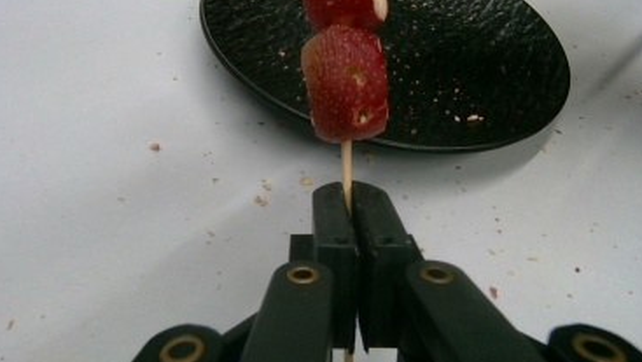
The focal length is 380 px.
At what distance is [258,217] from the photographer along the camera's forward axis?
153 millimetres

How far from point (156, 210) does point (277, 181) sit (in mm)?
51

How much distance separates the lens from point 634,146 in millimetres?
220

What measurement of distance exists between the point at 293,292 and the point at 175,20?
0.705ft

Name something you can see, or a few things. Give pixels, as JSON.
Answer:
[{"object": "thin wooden stick", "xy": [345, 165]}]

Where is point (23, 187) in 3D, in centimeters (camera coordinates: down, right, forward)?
(0.3, -11.8, 14.4)

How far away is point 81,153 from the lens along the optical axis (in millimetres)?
158

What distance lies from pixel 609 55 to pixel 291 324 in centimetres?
32.5

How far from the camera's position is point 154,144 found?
167mm

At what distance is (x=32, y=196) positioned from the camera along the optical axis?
0.467 feet

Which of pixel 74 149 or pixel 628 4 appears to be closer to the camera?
pixel 74 149

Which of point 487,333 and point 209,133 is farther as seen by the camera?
point 209,133

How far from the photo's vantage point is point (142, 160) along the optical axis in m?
0.161

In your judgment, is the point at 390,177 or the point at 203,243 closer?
the point at 203,243

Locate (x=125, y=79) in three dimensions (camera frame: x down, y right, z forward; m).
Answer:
(-0.052, -0.100, 0.189)

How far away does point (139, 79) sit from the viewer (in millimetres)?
191

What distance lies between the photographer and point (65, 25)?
20.7cm

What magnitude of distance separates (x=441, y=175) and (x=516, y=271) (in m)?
0.053
